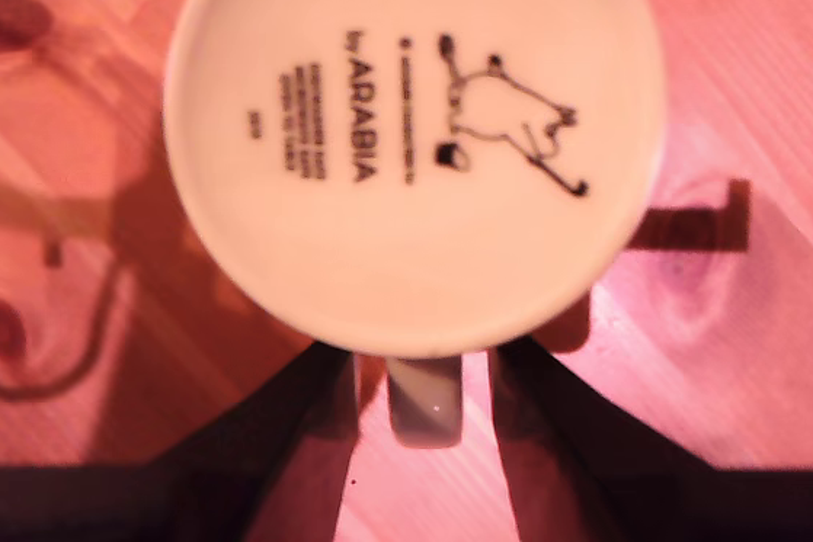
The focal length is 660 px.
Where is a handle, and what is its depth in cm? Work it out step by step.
Position in the image: (425, 388)
Endpoints: (391, 403), (462, 402)
Apparent size = sqrt((462 - 391)^2 + (403 - 402)^2) = 71 px
True size ≈ 1.3 cm
Depth = focal length * true size / apparent size = 660 * 1.3 / 71 = 12.1 cm
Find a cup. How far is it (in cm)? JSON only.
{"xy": [415, 105], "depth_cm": 9.0}
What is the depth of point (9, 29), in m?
0.175
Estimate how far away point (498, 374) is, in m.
0.117
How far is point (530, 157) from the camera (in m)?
0.090
